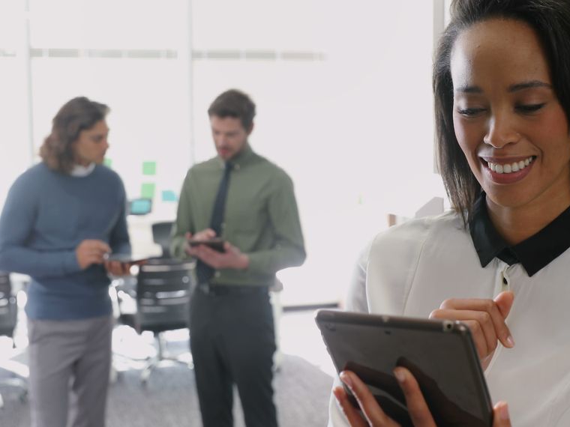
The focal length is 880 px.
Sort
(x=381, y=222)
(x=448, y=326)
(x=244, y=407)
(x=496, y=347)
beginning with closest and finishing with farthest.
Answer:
(x=448, y=326)
(x=496, y=347)
(x=244, y=407)
(x=381, y=222)

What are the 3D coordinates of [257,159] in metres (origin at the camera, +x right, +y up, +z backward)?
(-0.12, 0.23, -3.77)

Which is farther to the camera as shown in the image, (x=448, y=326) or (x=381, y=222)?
(x=381, y=222)

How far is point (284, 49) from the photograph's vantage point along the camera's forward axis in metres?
9.00

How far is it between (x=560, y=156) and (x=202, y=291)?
2508mm

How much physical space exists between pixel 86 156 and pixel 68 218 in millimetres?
263

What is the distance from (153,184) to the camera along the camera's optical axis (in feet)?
27.7

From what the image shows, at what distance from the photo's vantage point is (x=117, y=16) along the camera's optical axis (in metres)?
8.51

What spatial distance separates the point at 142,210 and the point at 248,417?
4646 mm

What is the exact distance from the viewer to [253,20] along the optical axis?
8.91 metres

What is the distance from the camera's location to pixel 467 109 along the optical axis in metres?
1.22

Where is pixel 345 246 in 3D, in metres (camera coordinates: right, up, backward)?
(0.60, -0.32, -8.70)

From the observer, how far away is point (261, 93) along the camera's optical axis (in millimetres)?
8879

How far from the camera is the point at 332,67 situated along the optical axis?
911 centimetres

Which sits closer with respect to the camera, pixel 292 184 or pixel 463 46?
pixel 463 46

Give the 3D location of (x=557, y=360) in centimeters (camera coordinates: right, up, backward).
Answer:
(38, -20, -121)

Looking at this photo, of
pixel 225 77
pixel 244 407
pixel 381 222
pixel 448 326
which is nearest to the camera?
pixel 448 326

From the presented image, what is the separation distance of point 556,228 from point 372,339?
40cm

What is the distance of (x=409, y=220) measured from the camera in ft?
4.74

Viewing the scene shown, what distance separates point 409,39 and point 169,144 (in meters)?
6.30

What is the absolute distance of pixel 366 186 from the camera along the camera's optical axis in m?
8.92

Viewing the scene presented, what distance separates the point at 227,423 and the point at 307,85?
582cm

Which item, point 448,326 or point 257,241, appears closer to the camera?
point 448,326
